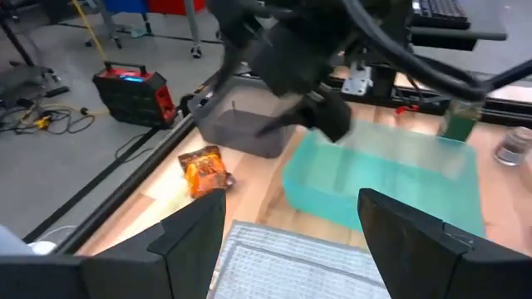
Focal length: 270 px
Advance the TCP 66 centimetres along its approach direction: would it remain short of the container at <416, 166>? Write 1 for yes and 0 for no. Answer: 0
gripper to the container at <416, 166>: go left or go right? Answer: Right
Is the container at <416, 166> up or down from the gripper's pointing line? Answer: Down
